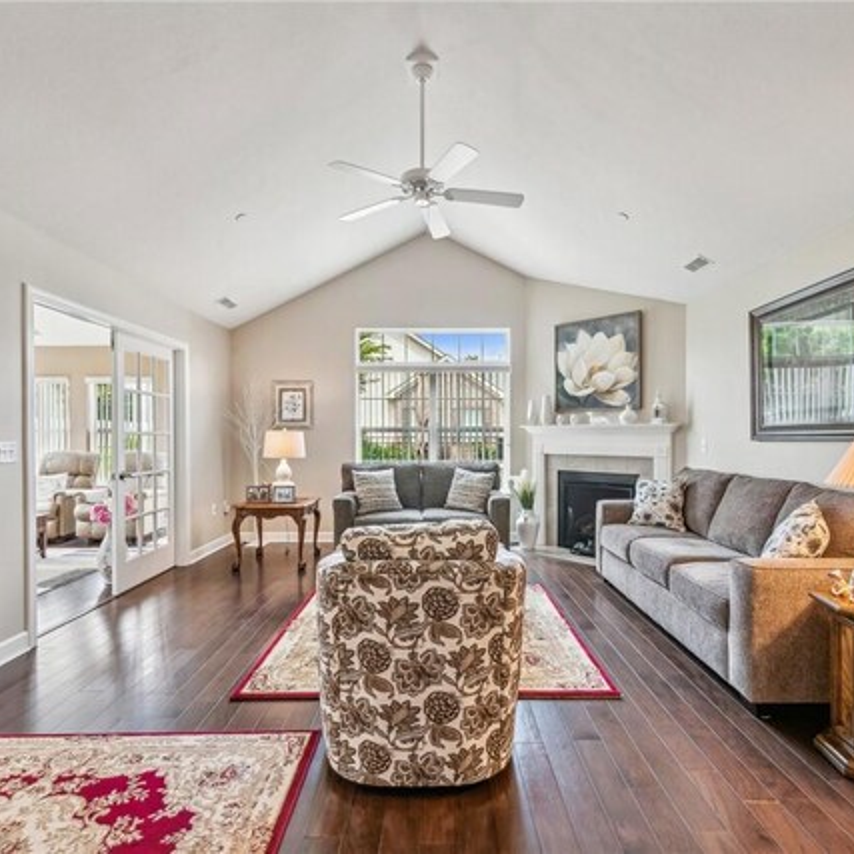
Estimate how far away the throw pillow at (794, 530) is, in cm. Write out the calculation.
Edge pixels: (765, 543), (829, 543)
Actual size ≈ 31.1 cm
Size in pixels = 829 − 765 = 64 px
Focal length ≈ 590 px
Depth = focal length × actual size / size in pixels = 590 × 31.1 / 64 = 286.7 cm
